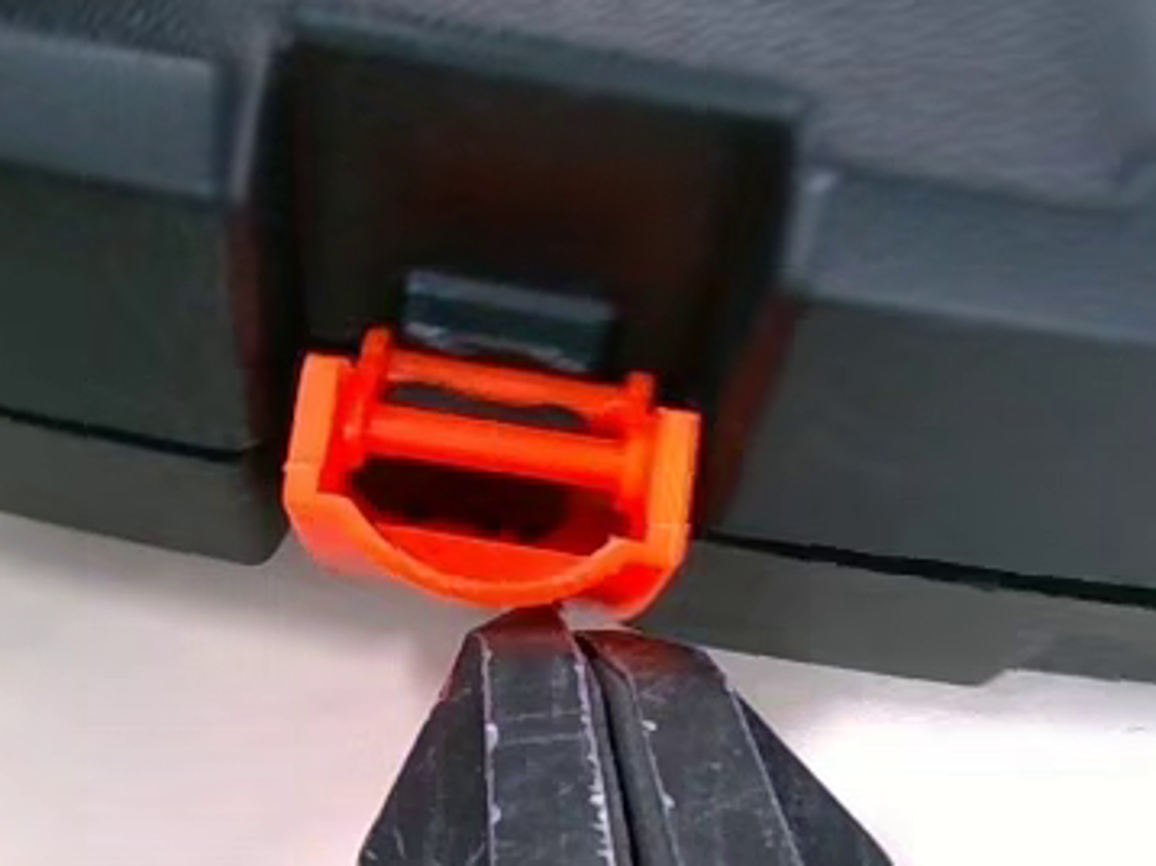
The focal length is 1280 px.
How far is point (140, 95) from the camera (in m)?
0.07
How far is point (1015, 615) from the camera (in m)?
0.10
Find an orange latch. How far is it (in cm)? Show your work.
Position in the image: (492, 470)
Opposite edges: (287, 445), (689, 510)
Size in pixels = √((689 − 287)² + (510 − 445)²) = 407 px
Actual size ≈ 2.5 cm
Depth = focal length × actual size ÷ size in pixels = 1280 × 2.5 ÷ 407 = 7.9 cm
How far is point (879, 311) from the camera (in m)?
0.08
